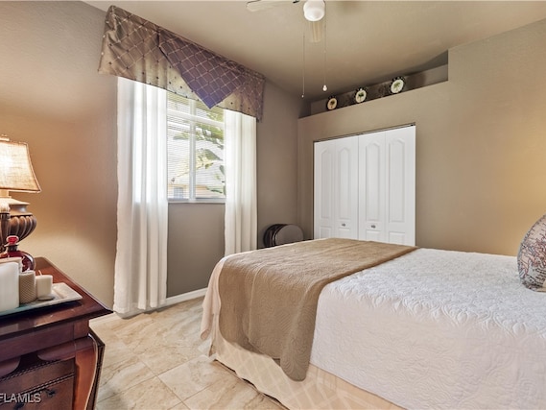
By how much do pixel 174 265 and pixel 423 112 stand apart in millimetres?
3379

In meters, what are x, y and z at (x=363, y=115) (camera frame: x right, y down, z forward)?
(1.24, -1.22, 3.73)

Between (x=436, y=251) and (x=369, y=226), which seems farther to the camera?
(x=369, y=226)

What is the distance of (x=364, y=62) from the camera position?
11.1 feet

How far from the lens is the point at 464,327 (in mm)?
929

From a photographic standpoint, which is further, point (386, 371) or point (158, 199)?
point (158, 199)

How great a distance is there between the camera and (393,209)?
3414 mm

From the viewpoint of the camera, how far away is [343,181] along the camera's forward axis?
389 centimetres

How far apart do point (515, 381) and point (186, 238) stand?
9.46ft

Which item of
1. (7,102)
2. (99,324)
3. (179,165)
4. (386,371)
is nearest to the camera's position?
(386,371)

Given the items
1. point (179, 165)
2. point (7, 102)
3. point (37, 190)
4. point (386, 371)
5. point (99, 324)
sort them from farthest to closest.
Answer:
point (179, 165) > point (99, 324) > point (7, 102) > point (37, 190) > point (386, 371)

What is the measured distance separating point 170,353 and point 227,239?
1.57 m

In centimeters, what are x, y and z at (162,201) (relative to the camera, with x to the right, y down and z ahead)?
(-111, -4, 282)

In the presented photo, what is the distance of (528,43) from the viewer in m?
2.58

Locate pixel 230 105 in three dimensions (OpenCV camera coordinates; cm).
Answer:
(-51, -122, 339)

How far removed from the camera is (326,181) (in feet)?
13.4

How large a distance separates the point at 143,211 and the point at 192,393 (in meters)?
1.68

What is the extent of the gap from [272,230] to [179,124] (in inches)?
70.4

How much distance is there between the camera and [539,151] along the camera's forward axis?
99.3 inches

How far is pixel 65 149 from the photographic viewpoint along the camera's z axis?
2324 millimetres

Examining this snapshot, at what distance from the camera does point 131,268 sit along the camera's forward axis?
8.74ft

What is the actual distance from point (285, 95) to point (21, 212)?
3546 millimetres

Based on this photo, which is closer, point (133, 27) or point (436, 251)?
point (436, 251)
